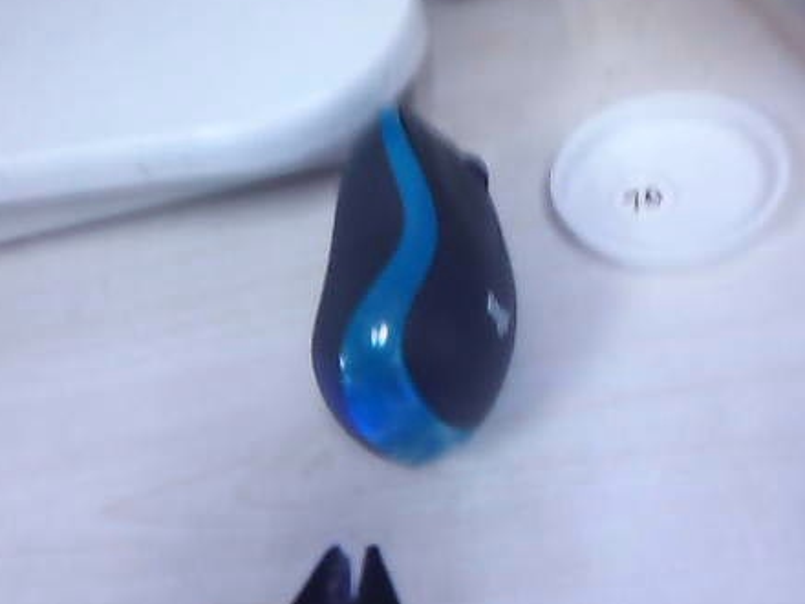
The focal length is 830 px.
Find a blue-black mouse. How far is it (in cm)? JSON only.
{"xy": [412, 290], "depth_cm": 18.3}
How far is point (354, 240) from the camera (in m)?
0.198
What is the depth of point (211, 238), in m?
0.285
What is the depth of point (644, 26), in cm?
29.5
